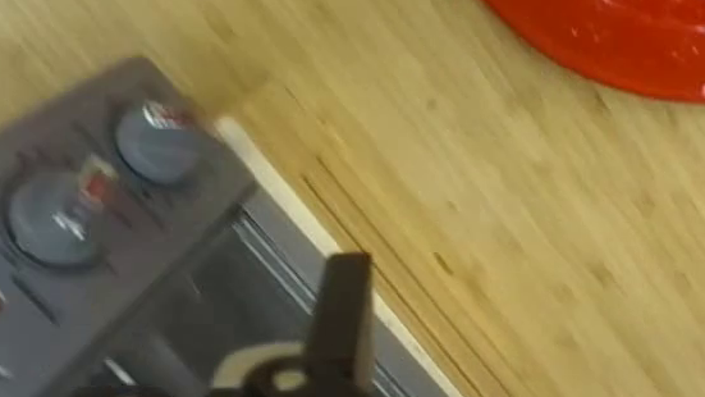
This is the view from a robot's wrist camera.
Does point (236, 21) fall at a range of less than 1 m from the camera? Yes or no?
yes
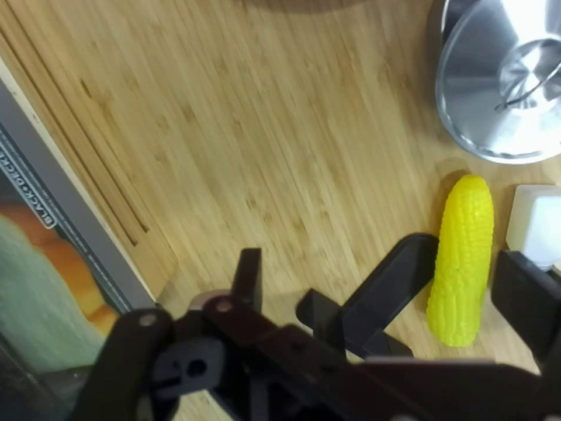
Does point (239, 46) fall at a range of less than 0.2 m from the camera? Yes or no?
no
